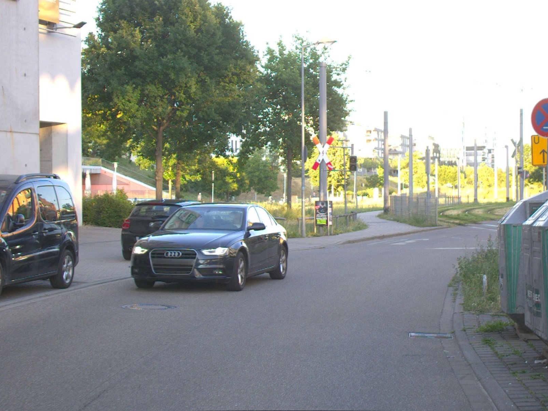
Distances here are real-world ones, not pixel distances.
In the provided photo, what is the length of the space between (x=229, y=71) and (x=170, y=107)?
3.42m

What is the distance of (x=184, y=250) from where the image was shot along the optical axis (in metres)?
18.9

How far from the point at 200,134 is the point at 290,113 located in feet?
36.9

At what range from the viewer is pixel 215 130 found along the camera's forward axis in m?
52.3

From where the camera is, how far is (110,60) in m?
47.6

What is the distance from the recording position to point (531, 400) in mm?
8646

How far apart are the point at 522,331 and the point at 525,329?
2.2 inches

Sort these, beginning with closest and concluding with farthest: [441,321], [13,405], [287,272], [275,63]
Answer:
[13,405] → [441,321] → [287,272] → [275,63]

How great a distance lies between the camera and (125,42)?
48.2 meters

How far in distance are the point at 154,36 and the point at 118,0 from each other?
84.7 inches

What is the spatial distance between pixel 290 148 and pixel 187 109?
14753 mm

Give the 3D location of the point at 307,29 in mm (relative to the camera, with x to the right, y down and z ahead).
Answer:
(1879, -9793, 65686)

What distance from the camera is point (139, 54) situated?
48.5 metres

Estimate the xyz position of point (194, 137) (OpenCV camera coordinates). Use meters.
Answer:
(-3.61, -3.04, 53.02)

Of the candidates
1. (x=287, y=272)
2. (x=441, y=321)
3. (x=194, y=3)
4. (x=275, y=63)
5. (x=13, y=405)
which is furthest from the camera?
(x=275, y=63)

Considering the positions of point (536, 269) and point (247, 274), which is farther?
point (247, 274)

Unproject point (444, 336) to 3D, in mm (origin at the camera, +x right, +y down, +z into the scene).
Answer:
(1945, 1480, 13359)

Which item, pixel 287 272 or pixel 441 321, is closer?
pixel 441 321

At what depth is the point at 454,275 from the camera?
876 inches

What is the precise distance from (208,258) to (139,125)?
32.8m

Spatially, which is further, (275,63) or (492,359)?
(275,63)

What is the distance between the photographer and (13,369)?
397 inches

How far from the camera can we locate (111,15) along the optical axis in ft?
166
